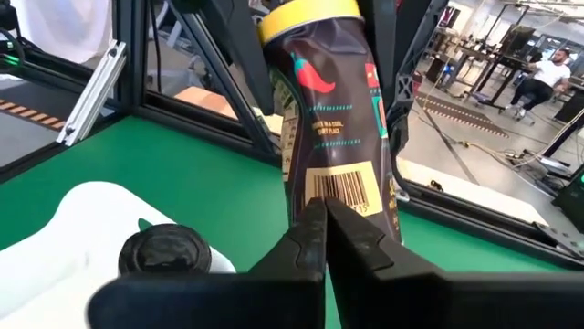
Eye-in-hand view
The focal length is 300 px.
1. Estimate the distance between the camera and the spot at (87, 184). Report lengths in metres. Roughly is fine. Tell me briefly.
Depth: 0.21m.
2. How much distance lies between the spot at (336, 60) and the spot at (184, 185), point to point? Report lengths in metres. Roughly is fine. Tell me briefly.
About 0.30m.
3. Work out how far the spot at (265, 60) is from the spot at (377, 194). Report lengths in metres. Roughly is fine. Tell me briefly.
About 0.07m, straight-line.
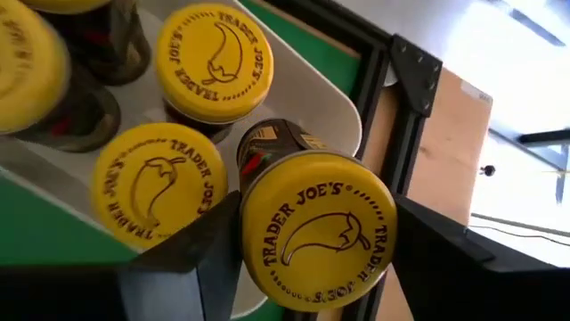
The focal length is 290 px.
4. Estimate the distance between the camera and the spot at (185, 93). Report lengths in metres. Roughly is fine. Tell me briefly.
Depth: 0.11m.
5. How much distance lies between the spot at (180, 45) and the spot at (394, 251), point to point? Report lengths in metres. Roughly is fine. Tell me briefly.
About 0.11m.
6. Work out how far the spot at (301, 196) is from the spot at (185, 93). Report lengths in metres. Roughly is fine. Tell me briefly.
About 0.07m, straight-line.
